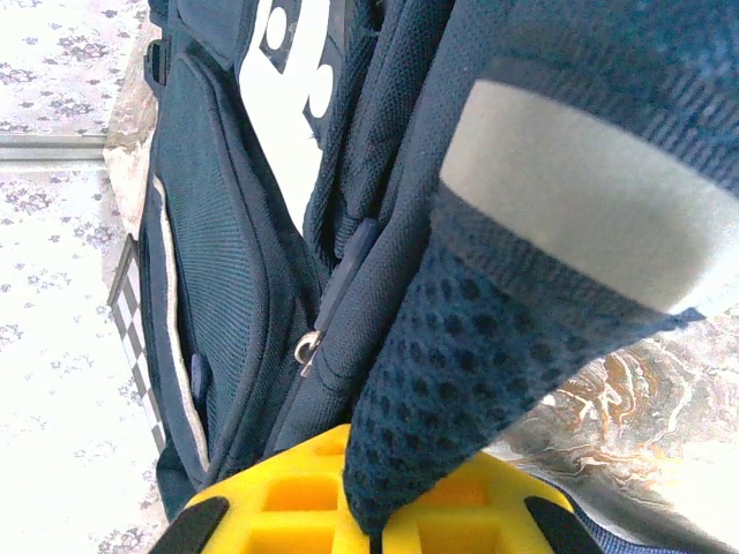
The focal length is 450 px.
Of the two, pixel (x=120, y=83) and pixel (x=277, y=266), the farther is pixel (x=120, y=83).
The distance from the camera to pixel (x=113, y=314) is 22.8 inches.
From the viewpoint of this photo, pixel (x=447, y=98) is 2.8 inches away.
